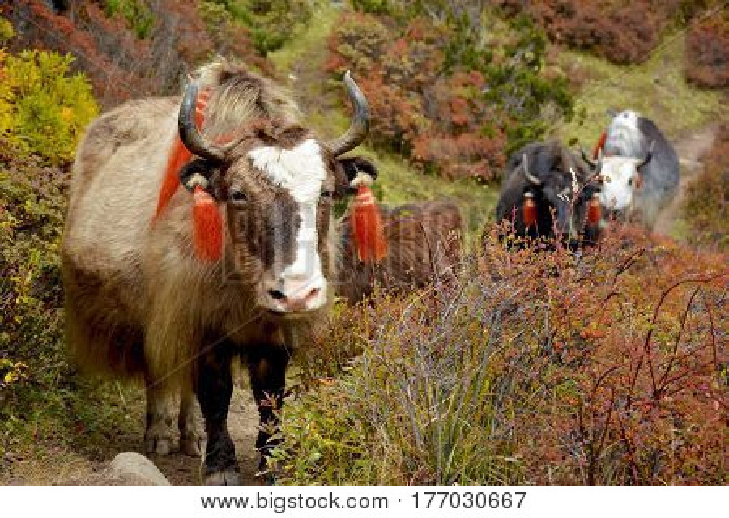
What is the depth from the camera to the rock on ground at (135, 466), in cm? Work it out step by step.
Edges: (108, 474), (165, 476)
Actual size across the line of sight: about 25.2 cm
Size in the image = sqrt((165 - 108)^2 + (476 - 474)^2) = 57 px
Focal length: about 960 px
Depth = focal length * actual size / size in the image = 960 * 25.2 / 57 = 424.4 cm
